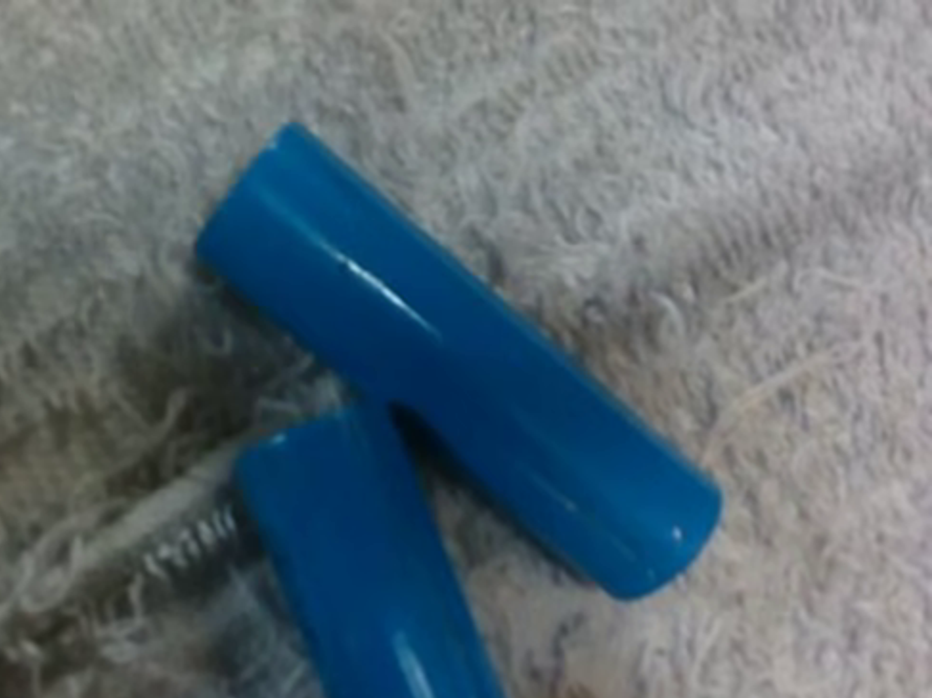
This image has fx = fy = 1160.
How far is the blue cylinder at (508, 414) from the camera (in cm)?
12.6
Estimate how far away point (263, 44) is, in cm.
14.2
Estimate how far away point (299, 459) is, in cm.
11.9
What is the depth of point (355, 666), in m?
0.118
